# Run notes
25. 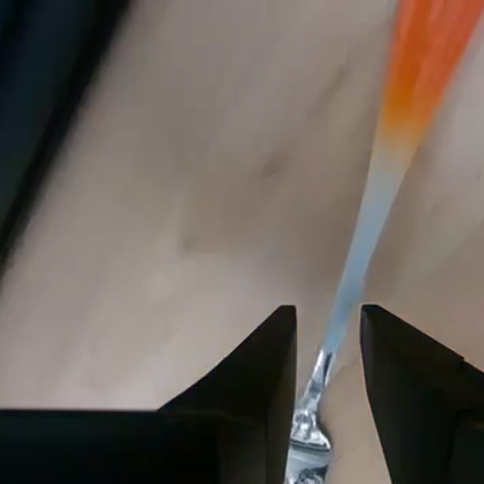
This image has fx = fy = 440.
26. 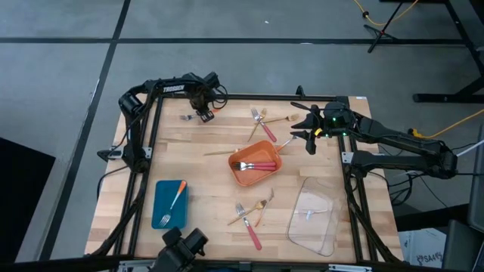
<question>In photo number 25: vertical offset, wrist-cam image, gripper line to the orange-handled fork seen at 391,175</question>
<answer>Up by 0.036 meters</answer>
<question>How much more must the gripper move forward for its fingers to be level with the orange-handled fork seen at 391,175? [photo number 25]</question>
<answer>0.008 meters</answer>
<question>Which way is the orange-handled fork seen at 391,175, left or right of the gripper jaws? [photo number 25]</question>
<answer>Right</answer>
